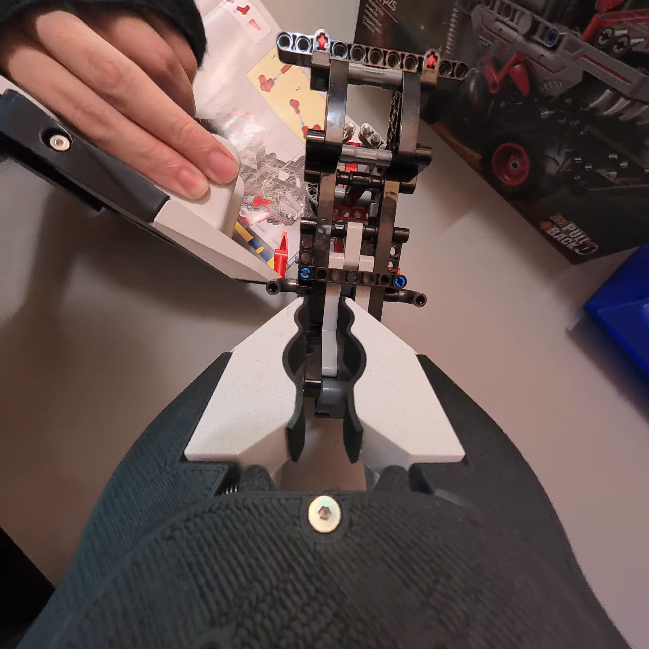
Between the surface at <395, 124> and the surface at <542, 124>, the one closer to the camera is the surface at <395, 124>.
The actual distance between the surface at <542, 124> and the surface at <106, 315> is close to 32 centimeters.
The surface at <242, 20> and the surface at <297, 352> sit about 26 centimeters from each other.
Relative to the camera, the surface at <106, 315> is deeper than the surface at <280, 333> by 10 centimeters.
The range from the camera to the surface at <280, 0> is 23 centimeters.
